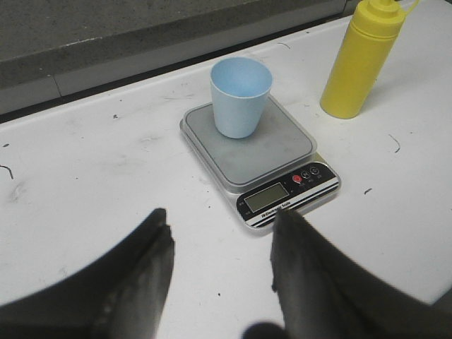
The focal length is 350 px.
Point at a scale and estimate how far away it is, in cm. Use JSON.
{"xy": [269, 171], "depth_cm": 42.8}
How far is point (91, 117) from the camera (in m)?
0.514
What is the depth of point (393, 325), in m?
0.061
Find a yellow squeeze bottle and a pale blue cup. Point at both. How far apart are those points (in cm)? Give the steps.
Yellow squeeze bottle: pixel (377, 20), depth ~ 42.4 cm
Pale blue cup: pixel (241, 80), depth ~ 44.2 cm
Gap across the image ~ 17.8 cm
Depth gap = 44.2 - 42.4 = 1.8 cm
Straight-line distance = sqrt(gap across the image**2 + depth gap**2) = sqrt(17.8**2 + 1.8**2) = 17.9 cm
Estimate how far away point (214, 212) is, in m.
0.426
